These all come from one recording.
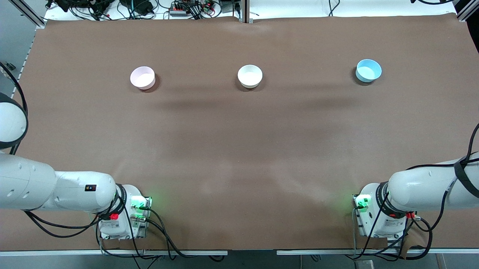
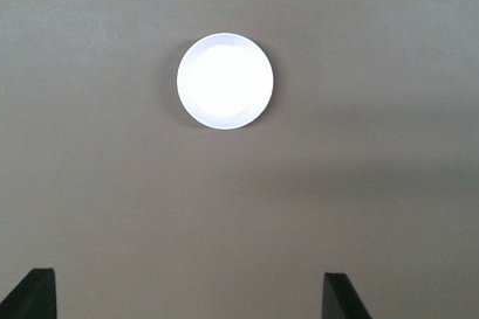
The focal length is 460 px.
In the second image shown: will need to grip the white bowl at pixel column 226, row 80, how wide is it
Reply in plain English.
The real width of the white bowl at pixel column 226, row 80 is roughly 12.5 cm.
